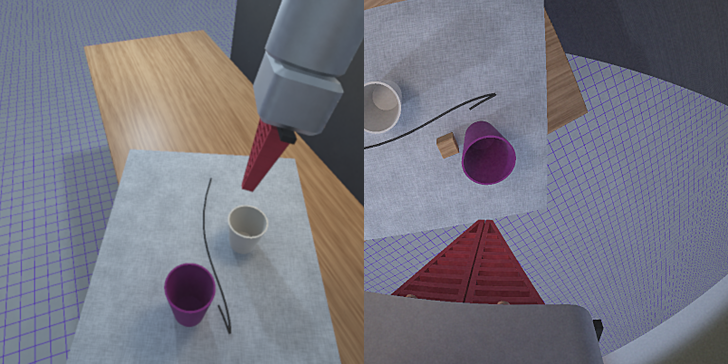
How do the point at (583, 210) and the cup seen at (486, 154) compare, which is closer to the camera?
Going with the cup seen at (486, 154).
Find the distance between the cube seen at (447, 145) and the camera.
It's 16.6 inches away.
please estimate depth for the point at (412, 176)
Its depth is about 18.0 inches.
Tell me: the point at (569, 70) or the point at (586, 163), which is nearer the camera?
It looks like the point at (569, 70) is nearer.
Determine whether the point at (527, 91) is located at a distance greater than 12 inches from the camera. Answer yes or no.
yes
